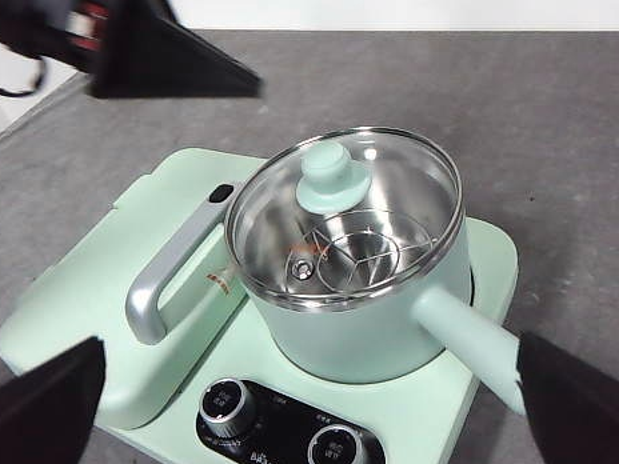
Compute the depth of the lid at [342, 218] in camera coordinates. Report lengths in centimetres. Just the number.
Answer:
39.1
Compute the depth of the spot at pixel [356, 428] in camera coordinates. Report lengths in centimetres. Just the number.
Answer:
36.8
Compute the depth of the spot at pixel [148, 427] in camera coordinates. Report lengths in centimetres. Just the number.
Answer:
41.4
Compute the depth of the spot at pixel [66, 235] in camera coordinates. Report lengths in centimetres. Just the number.
Answer:
69.1
